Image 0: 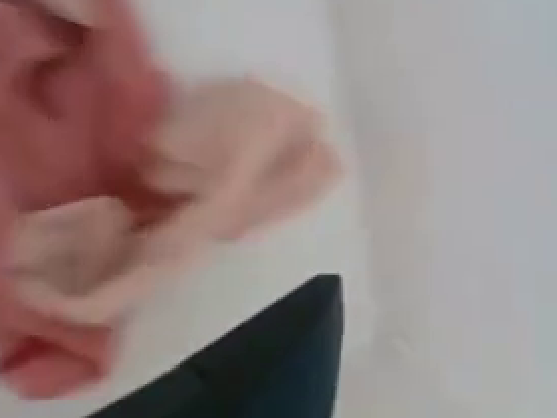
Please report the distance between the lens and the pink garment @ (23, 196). 32.7 cm
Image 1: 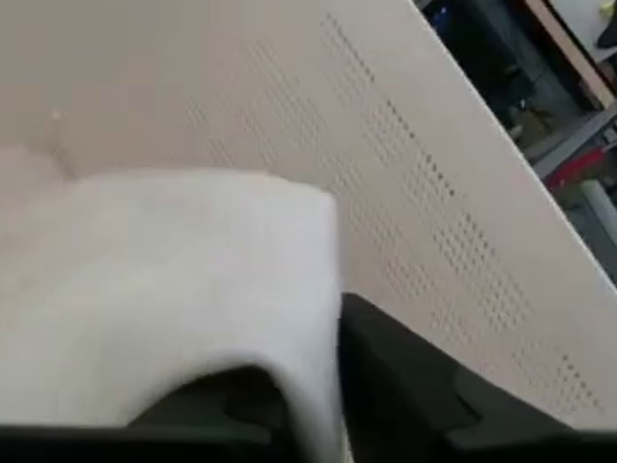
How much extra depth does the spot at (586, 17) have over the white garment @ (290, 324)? 199.8 cm
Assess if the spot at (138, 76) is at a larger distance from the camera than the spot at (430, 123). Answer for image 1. yes
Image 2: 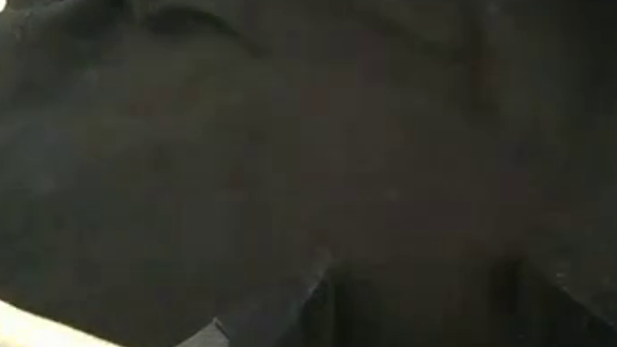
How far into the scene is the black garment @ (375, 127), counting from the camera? 11.7 cm
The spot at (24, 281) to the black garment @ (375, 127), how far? 7.9 cm
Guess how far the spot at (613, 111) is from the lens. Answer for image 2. 10.5 cm
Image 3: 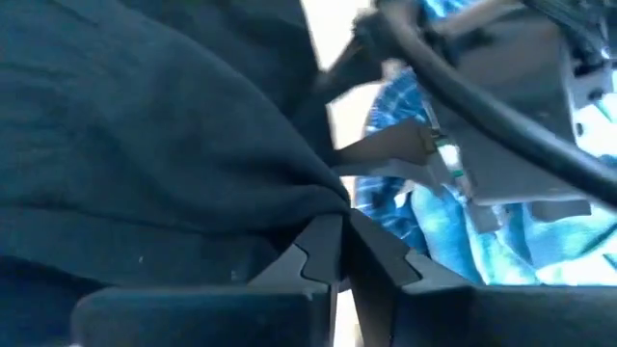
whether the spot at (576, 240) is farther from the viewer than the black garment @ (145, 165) yes
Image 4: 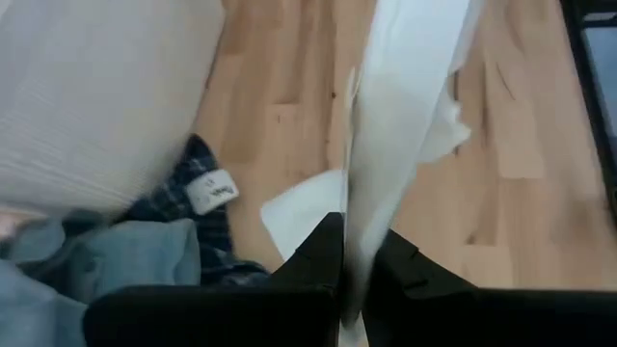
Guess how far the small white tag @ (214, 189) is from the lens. 34.1 cm
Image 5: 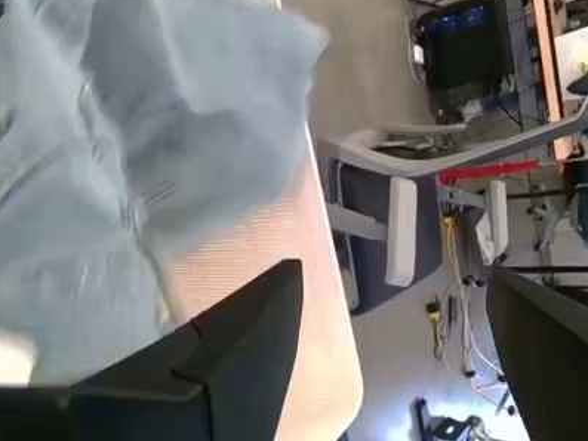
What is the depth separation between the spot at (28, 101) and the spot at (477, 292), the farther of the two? 222.7 cm
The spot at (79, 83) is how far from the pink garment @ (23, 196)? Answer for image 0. 5.8 cm
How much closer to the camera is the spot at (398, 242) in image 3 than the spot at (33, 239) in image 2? 4.9 cm
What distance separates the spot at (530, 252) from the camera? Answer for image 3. 20.4 cm
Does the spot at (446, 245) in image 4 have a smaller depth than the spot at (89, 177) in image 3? no
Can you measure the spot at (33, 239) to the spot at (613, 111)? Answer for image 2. 12.0 cm
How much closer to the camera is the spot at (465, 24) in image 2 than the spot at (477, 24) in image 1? 216.5 cm
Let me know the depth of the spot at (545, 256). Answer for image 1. 21.0 cm
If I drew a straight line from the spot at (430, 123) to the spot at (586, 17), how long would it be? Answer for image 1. 222.0 cm
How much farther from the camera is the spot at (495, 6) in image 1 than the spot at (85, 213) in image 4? 205.5 cm
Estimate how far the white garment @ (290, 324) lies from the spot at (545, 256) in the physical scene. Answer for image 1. 15.4 cm
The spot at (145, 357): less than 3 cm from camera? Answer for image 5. no
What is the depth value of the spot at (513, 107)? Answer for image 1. 240.5 cm
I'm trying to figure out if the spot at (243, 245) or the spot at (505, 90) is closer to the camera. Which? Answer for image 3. the spot at (505, 90)
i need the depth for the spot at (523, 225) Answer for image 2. 10.2 cm
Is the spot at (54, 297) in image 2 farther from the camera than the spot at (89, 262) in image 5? no
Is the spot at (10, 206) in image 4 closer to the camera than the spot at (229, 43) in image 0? yes
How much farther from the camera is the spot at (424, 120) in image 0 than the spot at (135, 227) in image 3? 20.4 cm
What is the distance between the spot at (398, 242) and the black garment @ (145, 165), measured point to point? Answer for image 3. 10.8 cm
